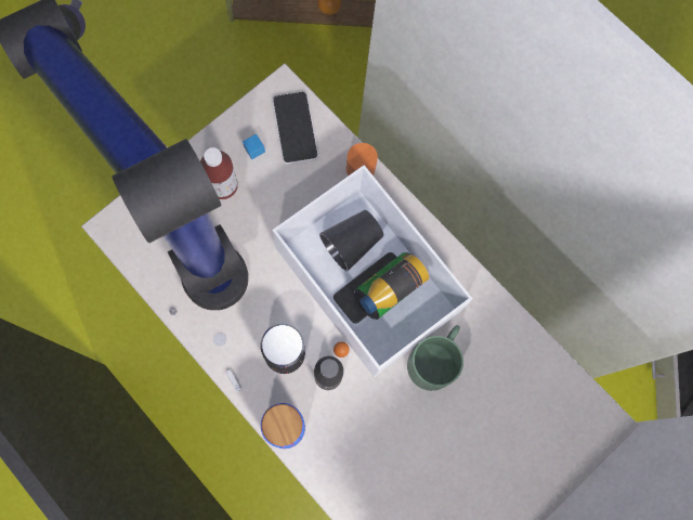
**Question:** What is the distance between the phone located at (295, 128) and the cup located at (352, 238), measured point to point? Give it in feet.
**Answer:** 0.9

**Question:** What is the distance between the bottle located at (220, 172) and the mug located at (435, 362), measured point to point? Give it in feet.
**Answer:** 1.7

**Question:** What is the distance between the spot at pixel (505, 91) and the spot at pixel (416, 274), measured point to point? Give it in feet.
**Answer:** 1.5

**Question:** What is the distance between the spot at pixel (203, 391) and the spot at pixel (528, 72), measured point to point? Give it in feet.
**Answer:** 4.5

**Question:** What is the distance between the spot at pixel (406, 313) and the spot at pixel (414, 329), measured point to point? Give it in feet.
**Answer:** 0.1

